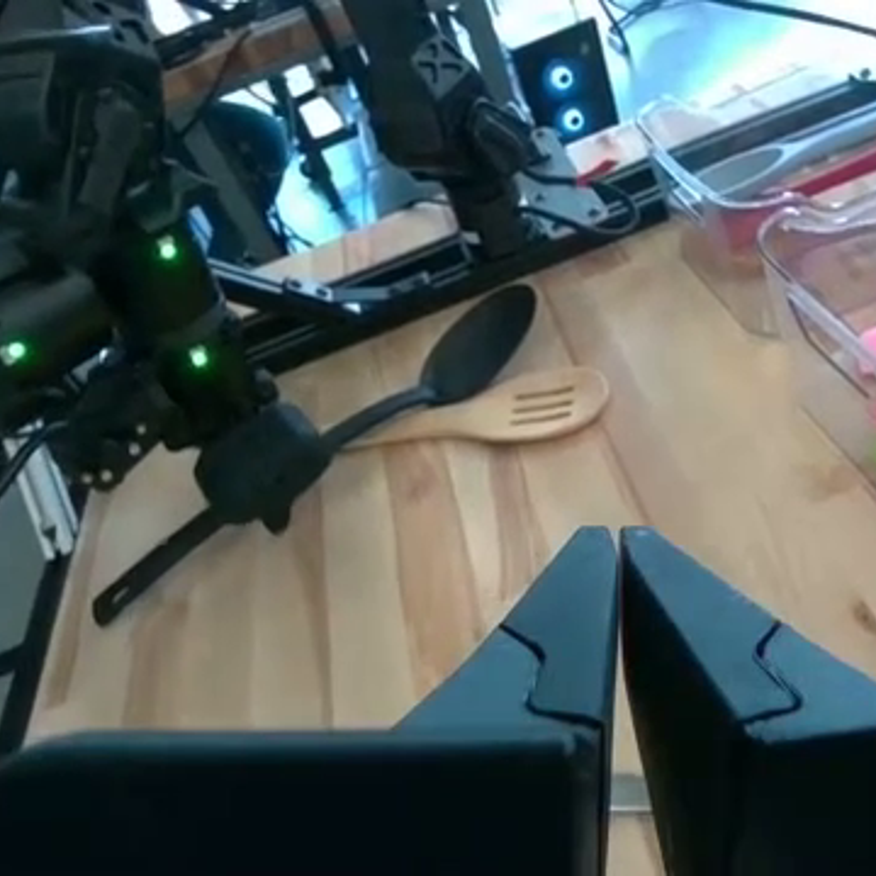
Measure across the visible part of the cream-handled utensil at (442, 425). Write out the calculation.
Real span ≈ 18.0 cm
Opposite edges: (350, 444), (608, 392)
Span in the image = √((608 − 350)² + (444 − 392)²) = 263 px
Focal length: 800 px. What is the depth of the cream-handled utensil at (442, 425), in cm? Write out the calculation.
Distance from the camera = focal length × real span ÷ span in the image = 800 × 18.0 ÷ 263 = 54.8 cm
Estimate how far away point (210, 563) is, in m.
0.502
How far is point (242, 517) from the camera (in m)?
0.435
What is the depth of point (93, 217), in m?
0.348
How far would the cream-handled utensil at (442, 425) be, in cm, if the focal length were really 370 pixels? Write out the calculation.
Distance from the camera = focal length × real span ÷ span in the image = 370 × 18.0 ÷ 263 = 25.3 cm
